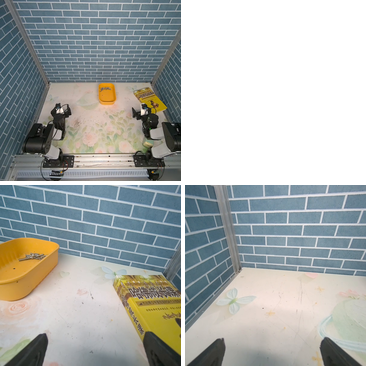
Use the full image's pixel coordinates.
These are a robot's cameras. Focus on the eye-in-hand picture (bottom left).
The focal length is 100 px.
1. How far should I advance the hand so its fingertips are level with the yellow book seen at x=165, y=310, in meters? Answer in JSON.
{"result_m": 0.112}
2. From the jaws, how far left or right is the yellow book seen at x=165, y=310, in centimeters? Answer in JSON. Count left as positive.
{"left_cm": -16.1}
